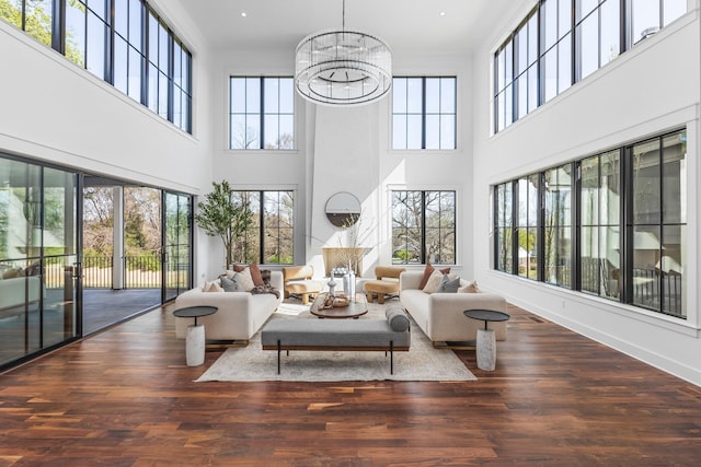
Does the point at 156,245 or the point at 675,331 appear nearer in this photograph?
the point at 675,331

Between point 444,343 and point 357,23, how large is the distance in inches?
261

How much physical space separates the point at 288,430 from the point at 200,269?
6.27 m

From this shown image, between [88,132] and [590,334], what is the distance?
6984mm

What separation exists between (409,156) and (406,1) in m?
3.21

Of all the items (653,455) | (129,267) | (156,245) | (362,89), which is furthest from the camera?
(129,267)

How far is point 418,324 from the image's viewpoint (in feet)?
16.1

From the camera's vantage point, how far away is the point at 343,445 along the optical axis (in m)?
2.40

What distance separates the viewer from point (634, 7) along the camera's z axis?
13.7 ft

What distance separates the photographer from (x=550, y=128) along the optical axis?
18.6 ft

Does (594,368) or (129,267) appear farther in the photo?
(129,267)

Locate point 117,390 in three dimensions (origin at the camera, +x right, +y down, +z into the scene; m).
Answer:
(-2.06, 1.40, 3.22)

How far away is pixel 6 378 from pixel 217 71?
7558 mm

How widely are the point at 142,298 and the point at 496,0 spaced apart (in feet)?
29.9

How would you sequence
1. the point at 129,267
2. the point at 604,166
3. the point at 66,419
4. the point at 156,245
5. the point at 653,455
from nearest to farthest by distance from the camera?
the point at 653,455
the point at 66,419
the point at 604,166
the point at 156,245
the point at 129,267

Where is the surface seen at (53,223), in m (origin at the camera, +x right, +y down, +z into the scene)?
(-3.44, -0.11, 4.21)

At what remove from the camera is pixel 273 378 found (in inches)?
135

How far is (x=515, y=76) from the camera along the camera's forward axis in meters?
7.09

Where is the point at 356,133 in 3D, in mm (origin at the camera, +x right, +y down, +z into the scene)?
(140, -2309, 8438)

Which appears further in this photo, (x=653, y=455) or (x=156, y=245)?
(x=156, y=245)

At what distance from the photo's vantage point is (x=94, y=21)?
16.2 feet

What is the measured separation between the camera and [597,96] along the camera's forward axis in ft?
15.2

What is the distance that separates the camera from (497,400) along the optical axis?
3.02 meters
